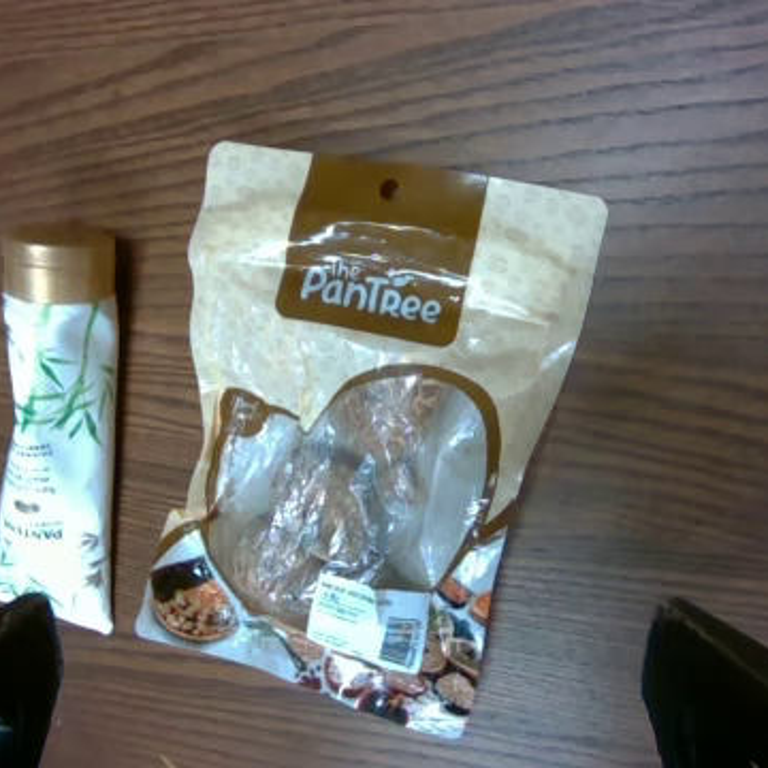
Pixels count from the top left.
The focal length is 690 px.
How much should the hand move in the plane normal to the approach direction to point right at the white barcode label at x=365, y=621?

0.3 inches to the right, 5.4 inches down

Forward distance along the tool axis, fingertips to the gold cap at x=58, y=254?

~8.4 inches

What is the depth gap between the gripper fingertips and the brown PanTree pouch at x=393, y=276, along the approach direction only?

~7.1 inches

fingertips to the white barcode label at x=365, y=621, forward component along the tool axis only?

~5.8 inches

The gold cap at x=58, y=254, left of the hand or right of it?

Left

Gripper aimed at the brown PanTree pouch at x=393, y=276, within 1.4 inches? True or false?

True

